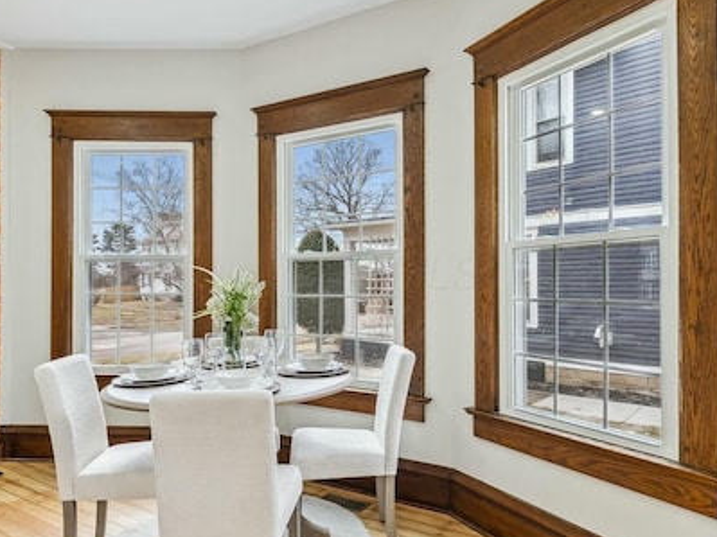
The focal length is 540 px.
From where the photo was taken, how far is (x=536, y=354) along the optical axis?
2471 millimetres

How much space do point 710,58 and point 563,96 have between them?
67 cm

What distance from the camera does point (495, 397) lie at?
8.49ft

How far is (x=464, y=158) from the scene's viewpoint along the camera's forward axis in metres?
2.80

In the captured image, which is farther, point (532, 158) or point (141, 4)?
point (141, 4)

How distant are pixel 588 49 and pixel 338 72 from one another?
1584 millimetres

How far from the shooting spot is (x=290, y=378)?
8.53ft

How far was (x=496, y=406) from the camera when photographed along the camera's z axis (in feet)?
8.48

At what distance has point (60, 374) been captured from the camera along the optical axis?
2195 millimetres

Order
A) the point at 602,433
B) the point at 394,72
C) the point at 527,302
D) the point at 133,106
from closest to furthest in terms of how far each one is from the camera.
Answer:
1. the point at 602,433
2. the point at 527,302
3. the point at 394,72
4. the point at 133,106

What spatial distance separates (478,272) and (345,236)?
3.20ft

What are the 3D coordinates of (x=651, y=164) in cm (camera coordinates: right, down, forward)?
(110, -39, 201)

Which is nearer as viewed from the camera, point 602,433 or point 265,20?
point 602,433

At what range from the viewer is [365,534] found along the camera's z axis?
103 inches

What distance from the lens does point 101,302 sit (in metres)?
3.78

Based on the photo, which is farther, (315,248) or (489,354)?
(315,248)

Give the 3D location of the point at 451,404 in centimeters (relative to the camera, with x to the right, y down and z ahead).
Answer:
(50, 73, 287)

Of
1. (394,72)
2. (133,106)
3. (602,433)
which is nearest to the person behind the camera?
(602,433)

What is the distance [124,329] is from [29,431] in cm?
93

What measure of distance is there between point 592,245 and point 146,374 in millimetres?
2030

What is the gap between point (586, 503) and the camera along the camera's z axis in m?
2.12

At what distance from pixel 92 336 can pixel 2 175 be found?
1.27m

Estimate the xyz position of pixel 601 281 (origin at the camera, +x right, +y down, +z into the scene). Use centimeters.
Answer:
(99, 5, 217)
